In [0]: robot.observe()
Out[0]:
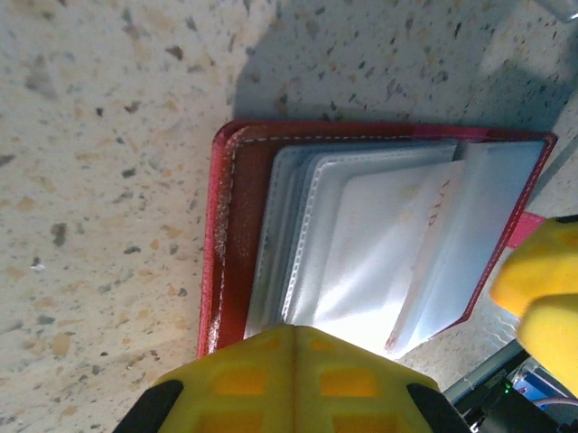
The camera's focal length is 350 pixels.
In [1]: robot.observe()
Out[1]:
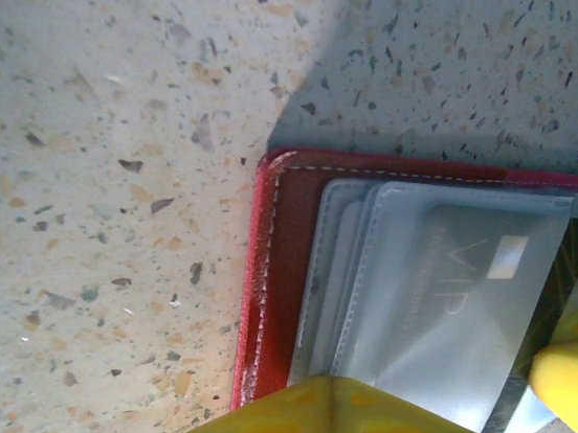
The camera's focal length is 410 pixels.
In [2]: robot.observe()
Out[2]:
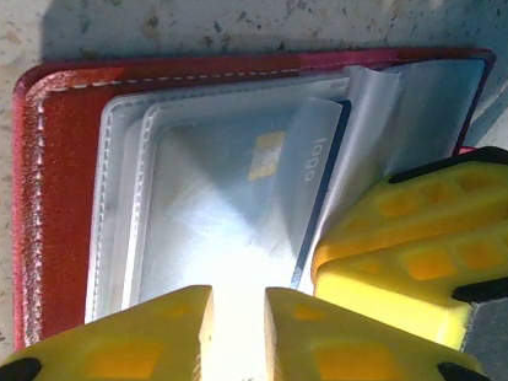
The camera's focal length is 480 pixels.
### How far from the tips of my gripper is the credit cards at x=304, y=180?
3.7 centimeters

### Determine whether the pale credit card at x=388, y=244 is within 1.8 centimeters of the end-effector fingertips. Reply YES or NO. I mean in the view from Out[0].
NO

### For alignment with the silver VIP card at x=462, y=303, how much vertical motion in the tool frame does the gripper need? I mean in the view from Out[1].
up by 1.9 centimeters

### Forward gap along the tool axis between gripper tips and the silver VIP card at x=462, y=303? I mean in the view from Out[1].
1.1 centimeters

